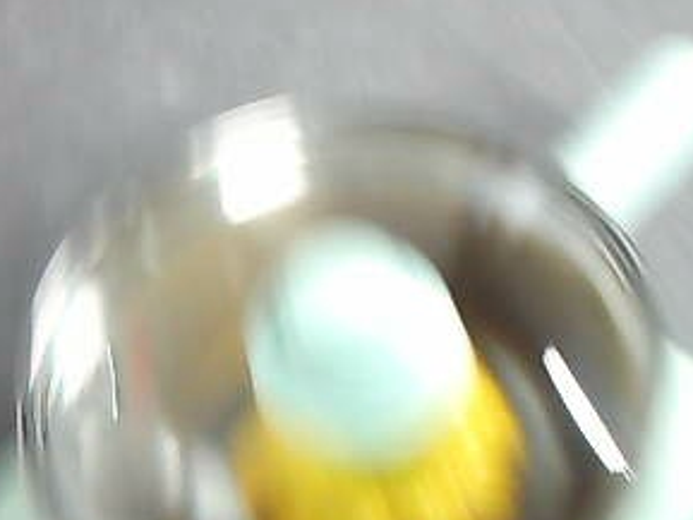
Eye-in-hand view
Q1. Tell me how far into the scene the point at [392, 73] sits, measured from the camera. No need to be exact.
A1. About 48 cm.

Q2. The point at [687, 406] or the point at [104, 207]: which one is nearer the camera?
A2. The point at [687, 406].

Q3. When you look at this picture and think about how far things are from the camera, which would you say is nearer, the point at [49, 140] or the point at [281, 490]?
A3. The point at [281, 490].

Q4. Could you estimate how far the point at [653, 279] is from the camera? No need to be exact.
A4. About 43 cm.

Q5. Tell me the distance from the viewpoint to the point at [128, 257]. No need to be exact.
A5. About 28 cm.

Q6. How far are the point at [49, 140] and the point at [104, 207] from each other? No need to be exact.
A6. About 4 cm.

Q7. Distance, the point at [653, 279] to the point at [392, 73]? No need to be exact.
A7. About 15 cm.

